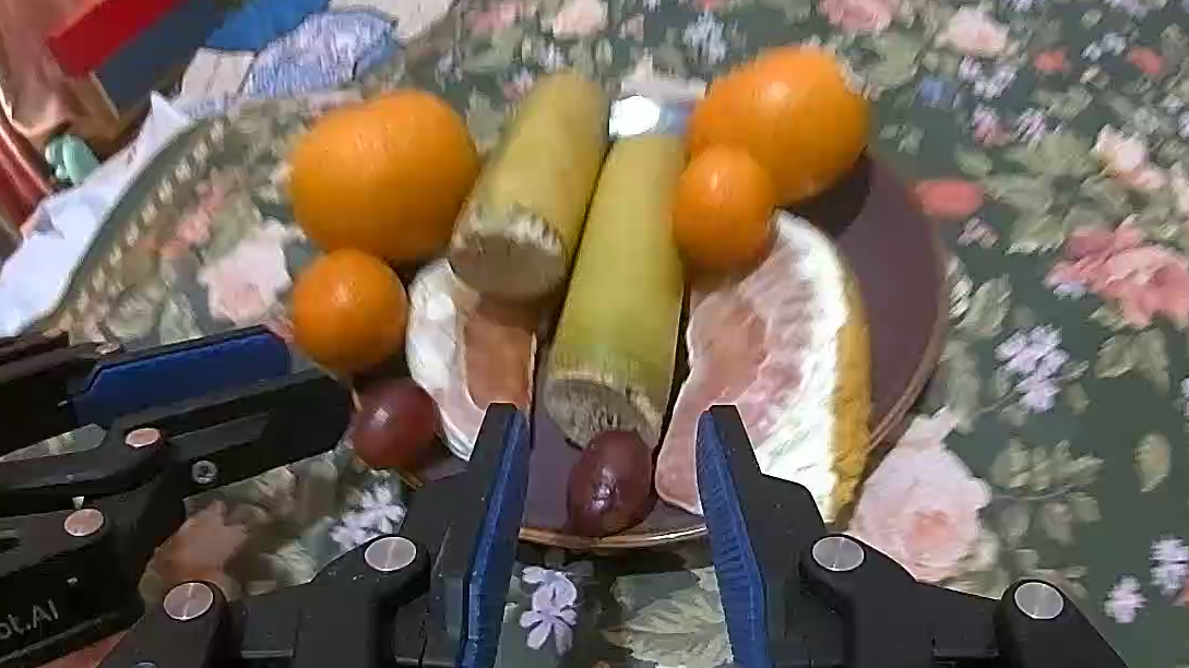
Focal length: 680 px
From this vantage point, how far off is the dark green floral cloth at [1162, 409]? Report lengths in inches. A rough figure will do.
6in.
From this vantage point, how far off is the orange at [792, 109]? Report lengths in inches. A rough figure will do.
8in.
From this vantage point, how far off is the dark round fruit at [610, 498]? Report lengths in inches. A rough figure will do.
6in.
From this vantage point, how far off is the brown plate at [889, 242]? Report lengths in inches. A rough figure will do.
8in.
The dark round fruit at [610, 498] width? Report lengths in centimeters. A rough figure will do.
2cm.
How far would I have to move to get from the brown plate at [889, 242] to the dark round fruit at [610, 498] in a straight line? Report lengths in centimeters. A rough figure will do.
12cm.
